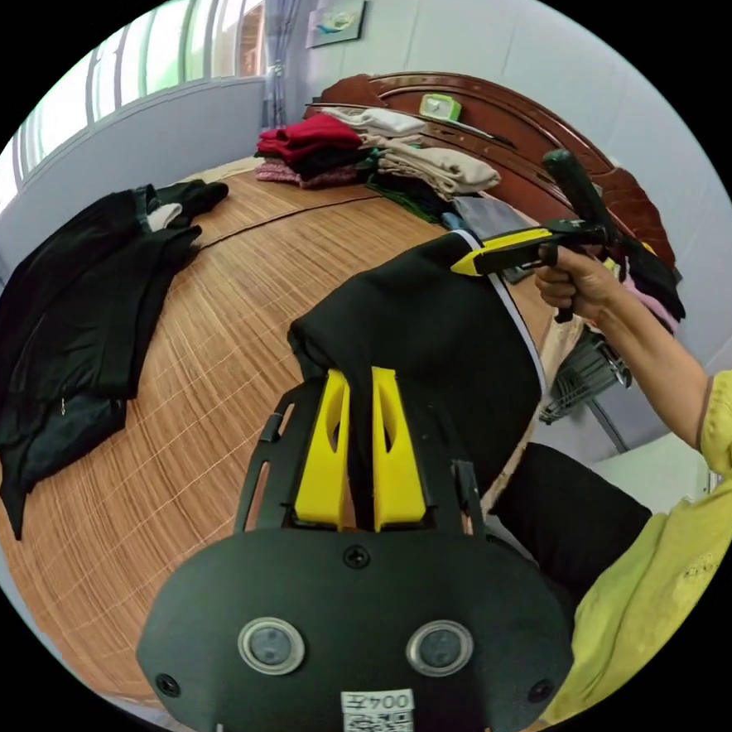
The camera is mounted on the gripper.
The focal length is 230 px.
What depth would a depth sensor at the camera report for pixel column 243, row 398 in m?
0.341 meters

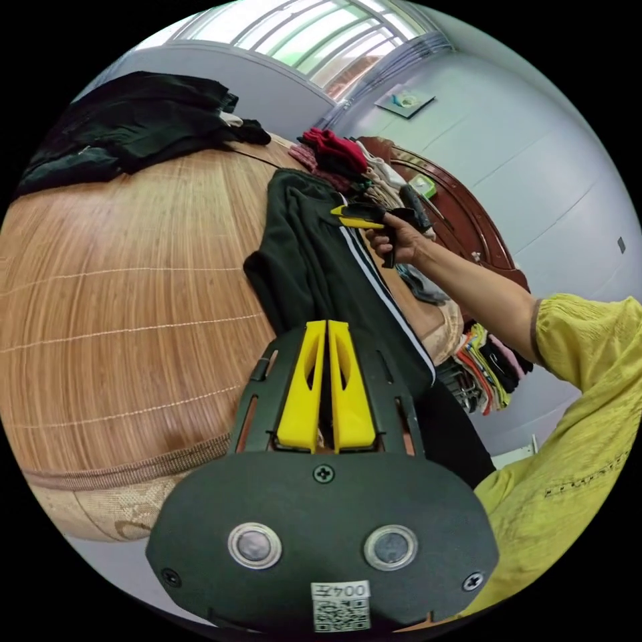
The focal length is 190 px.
What depth would a depth sensor at the camera report for pixel column 203, row 390 in m?
0.152 meters

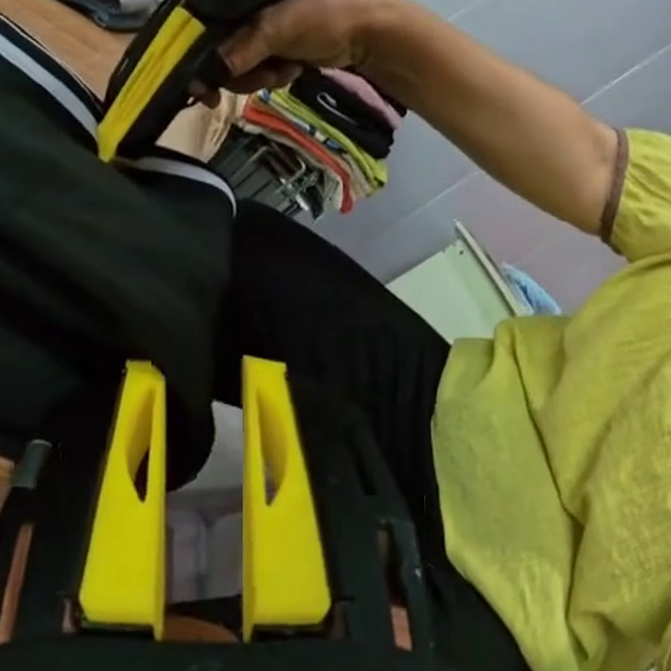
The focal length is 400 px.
What depth would a depth sensor at the camera report for pixel column 270, row 180 in m?
1.126 meters

